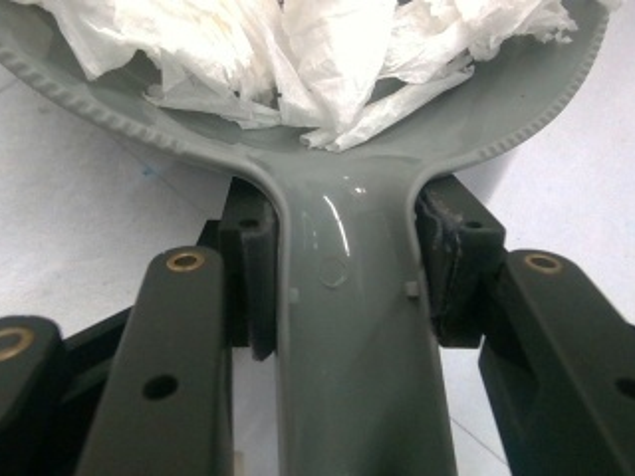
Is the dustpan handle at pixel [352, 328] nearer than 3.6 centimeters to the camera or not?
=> no
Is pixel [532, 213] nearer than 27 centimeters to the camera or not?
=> yes
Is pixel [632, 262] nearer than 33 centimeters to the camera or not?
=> yes
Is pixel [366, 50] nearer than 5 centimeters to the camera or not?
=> no
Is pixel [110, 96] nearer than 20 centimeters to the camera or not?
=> yes
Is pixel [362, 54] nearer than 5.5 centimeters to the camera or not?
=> no
